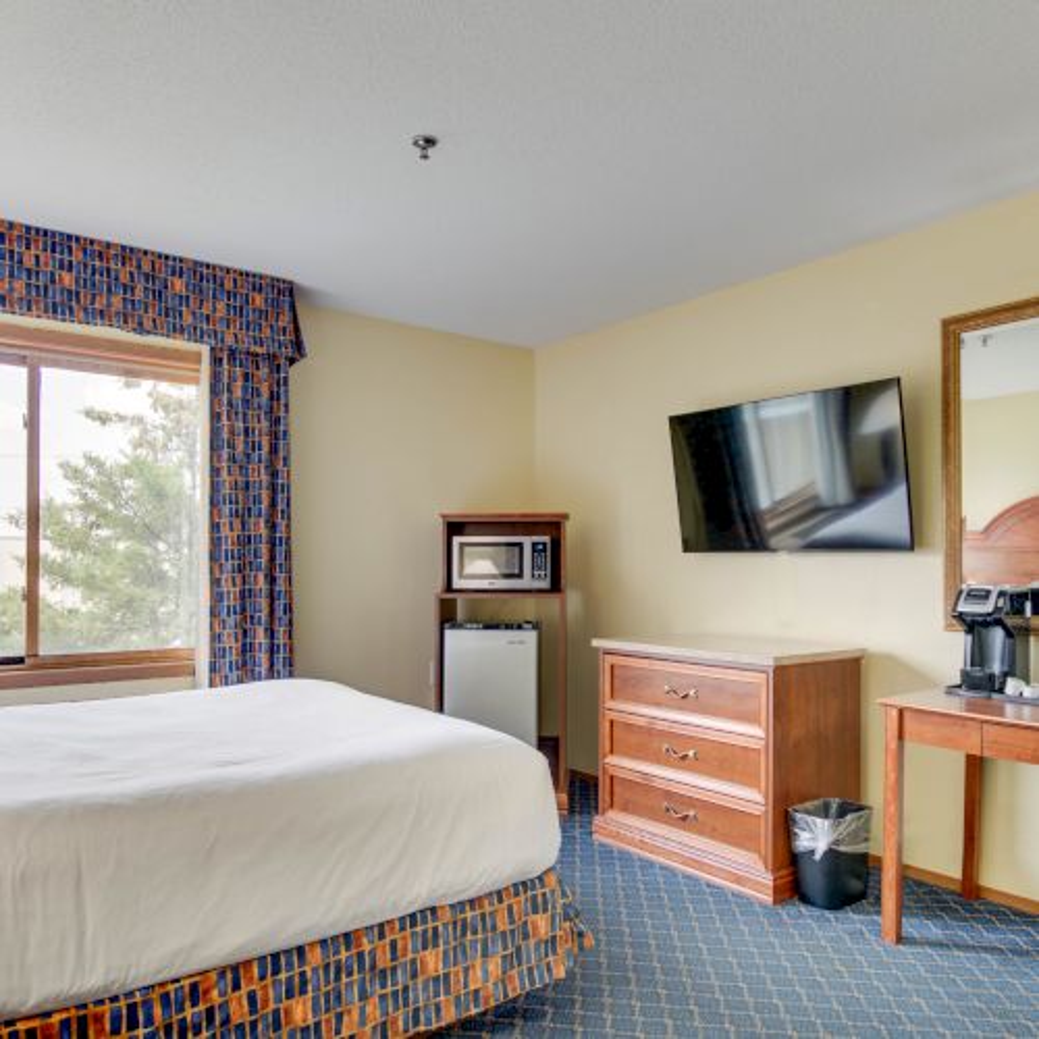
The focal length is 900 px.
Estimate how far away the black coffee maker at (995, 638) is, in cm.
308.6
